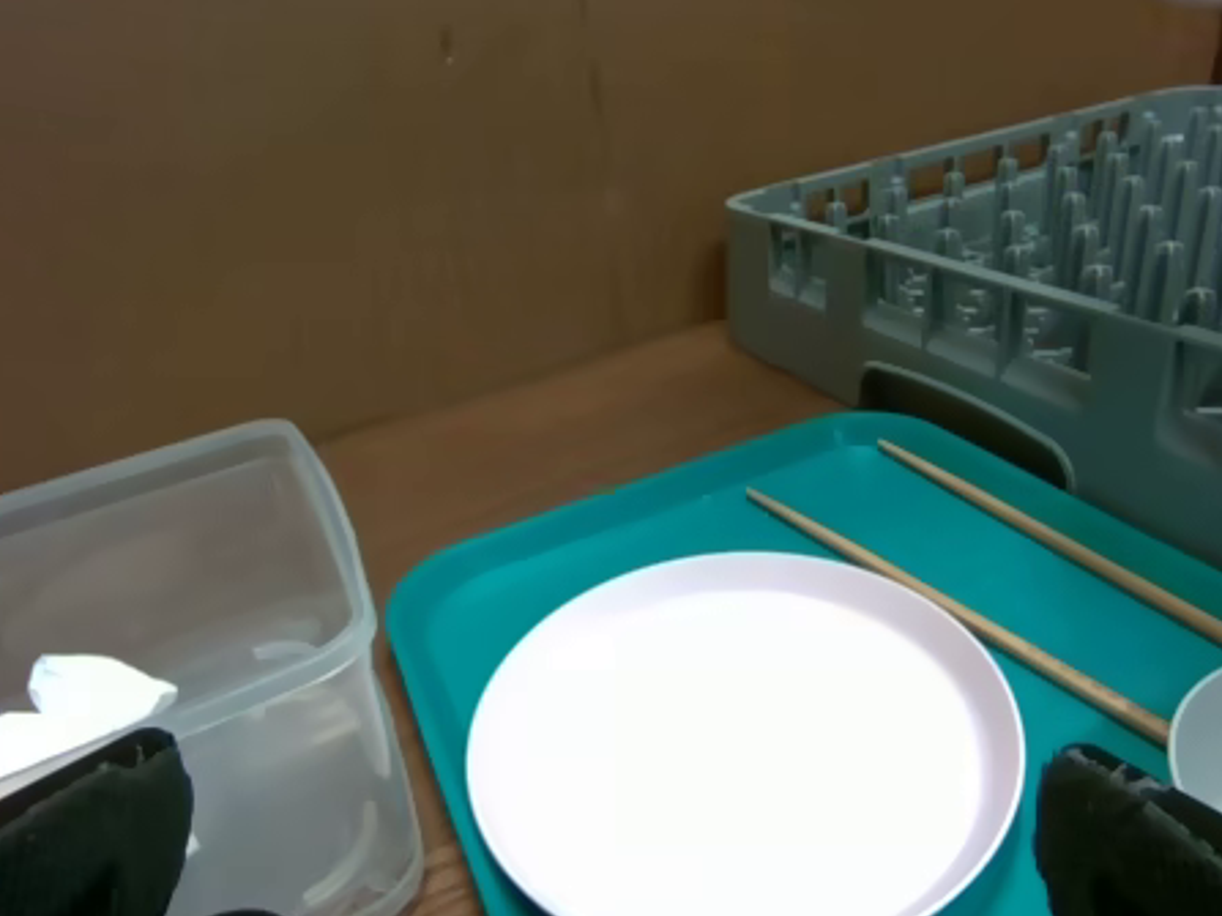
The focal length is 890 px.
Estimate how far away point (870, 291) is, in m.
0.506
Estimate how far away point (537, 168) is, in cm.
59.7
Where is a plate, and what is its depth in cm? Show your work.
Location: (739, 750)
Opposite edges: (466, 751), (1023, 751)
Size in pixels = 1023 - 466 = 557 px
Actual size ≈ 18.3 cm
Distance from the camera = focal length × actual size / size in pixels = 890 × 18.3 / 557 = 29.2 cm
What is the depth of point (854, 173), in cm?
66.8
